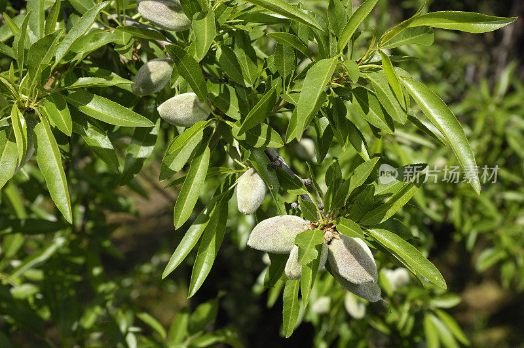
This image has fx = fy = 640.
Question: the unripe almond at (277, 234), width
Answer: 2.2 cm

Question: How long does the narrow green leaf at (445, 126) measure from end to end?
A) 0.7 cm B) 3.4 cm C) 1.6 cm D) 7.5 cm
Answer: D) 7.5 cm

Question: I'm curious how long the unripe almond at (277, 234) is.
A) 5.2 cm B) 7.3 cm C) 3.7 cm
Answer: C) 3.7 cm

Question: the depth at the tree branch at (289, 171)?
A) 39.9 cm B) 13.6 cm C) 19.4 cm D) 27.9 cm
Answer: A) 39.9 cm

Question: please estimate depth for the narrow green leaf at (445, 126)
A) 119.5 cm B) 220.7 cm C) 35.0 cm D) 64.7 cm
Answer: C) 35.0 cm

